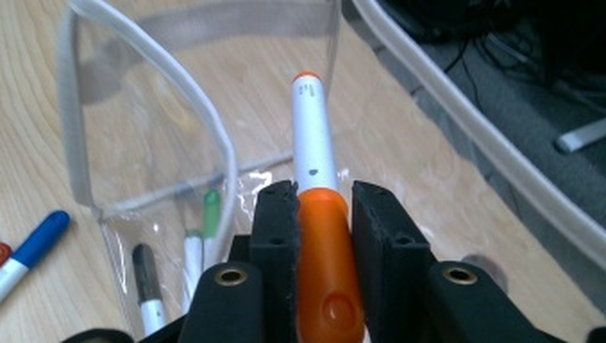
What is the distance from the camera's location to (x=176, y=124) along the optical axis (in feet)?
1.229

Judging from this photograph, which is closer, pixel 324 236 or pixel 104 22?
pixel 324 236

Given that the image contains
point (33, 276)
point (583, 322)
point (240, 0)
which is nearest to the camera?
point (240, 0)

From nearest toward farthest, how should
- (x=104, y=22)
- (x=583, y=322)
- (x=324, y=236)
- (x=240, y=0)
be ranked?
(x=324, y=236) → (x=104, y=22) → (x=240, y=0) → (x=583, y=322)

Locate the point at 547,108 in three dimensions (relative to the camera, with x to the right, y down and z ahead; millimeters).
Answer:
(983, -254, 1596)

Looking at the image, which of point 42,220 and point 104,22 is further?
point 42,220

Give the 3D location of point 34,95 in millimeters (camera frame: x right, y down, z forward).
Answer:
(-253, -72, 358)

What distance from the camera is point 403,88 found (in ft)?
1.559

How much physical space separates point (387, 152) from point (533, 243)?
0.169 m

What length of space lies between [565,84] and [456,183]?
5.454ft

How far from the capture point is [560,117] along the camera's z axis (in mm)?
1583

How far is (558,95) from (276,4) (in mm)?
1787

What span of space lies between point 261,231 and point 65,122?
0.158 metres

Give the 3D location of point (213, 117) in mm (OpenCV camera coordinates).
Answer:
(-32, -19, 138)

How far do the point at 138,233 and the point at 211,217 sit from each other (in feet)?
0.195

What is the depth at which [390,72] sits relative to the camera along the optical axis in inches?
19.20

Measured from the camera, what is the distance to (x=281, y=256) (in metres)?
0.076

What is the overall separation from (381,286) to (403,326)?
0.010 metres

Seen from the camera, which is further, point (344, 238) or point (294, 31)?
point (294, 31)

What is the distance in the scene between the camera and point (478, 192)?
40.9cm

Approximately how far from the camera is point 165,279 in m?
0.290

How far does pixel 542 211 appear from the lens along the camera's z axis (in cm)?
13.7

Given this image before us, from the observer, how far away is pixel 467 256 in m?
0.362
